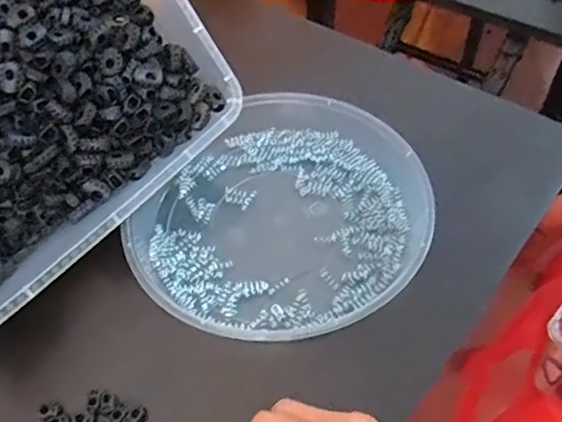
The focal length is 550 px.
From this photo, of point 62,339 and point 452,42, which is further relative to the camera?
point 452,42

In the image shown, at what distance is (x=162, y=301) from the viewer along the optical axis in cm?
38.3

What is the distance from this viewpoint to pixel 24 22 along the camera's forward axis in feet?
1.344

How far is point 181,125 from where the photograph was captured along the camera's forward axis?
428 millimetres

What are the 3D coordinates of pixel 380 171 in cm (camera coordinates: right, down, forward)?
(8.5, -3.4, 47.8)

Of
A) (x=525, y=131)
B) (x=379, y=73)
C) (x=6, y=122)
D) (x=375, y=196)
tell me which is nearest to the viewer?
(x=6, y=122)

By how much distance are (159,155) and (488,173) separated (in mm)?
352

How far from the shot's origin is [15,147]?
1.296 ft

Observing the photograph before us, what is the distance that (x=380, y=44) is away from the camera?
85.1cm

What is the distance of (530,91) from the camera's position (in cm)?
77.4

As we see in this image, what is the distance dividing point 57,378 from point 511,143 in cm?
48.5

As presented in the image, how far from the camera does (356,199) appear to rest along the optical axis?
1.528 ft

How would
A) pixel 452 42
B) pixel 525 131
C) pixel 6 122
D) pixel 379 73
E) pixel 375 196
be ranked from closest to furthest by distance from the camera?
pixel 6 122 < pixel 375 196 < pixel 525 131 < pixel 379 73 < pixel 452 42

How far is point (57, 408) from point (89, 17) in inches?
11.36

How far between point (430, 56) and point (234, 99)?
46.7 cm

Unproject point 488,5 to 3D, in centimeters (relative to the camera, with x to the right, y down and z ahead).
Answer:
(23.5, -23.2, 63.7)

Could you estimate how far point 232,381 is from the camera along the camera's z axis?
576 mm

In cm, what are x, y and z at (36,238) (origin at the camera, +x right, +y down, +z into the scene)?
(-18.2, 2.1, 40.5)

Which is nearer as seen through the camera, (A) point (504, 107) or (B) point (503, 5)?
(A) point (504, 107)

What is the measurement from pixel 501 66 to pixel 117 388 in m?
0.640

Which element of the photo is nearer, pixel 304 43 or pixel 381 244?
pixel 381 244

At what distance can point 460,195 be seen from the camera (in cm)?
62.0

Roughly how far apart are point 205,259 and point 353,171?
149mm
